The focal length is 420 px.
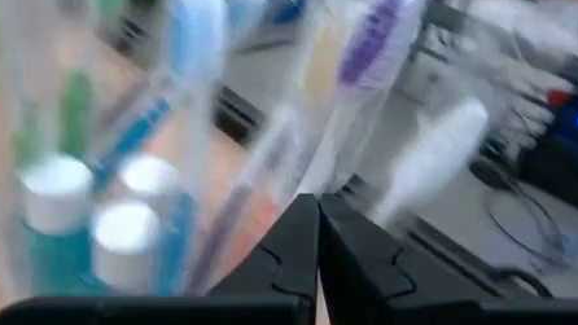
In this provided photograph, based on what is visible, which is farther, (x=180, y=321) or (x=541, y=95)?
(x=541, y=95)

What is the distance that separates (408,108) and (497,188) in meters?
0.716

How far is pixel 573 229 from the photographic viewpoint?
6.152ft

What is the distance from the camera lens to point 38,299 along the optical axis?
3.5 cm

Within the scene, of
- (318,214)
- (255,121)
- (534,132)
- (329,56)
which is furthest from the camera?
(534,132)

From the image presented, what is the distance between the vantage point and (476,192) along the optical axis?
1942 mm

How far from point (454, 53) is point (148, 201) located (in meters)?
2.838

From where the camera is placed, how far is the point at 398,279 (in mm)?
64

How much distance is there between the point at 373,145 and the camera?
2059mm

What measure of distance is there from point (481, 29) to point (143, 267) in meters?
2.769

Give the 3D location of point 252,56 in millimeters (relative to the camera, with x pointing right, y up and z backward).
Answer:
(-230, 656, -2534)

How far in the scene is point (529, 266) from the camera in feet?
5.320

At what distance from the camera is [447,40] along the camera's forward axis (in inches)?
107.03

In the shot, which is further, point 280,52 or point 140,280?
point 280,52

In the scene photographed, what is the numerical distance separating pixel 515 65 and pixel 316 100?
2.807m

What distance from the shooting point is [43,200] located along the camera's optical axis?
0.142 metres

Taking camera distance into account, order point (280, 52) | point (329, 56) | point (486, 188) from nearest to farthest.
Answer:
point (329, 56), point (486, 188), point (280, 52)

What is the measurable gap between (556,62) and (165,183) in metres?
2.489

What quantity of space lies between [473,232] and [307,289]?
5.961ft

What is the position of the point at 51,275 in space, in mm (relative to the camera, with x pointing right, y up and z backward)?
(-89, -42, -155)

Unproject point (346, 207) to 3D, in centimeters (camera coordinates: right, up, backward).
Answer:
(1.3, -1.0, -9.6)

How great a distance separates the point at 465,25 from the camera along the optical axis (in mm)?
2378
